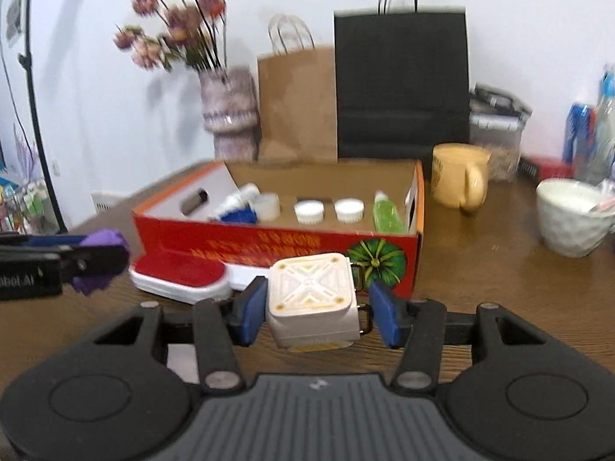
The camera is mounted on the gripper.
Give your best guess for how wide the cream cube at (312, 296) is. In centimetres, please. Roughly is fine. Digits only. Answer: 4
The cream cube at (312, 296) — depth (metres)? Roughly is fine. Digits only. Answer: 0.13
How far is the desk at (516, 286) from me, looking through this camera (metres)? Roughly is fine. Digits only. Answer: 0.29
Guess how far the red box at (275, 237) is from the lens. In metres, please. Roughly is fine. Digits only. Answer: 0.30
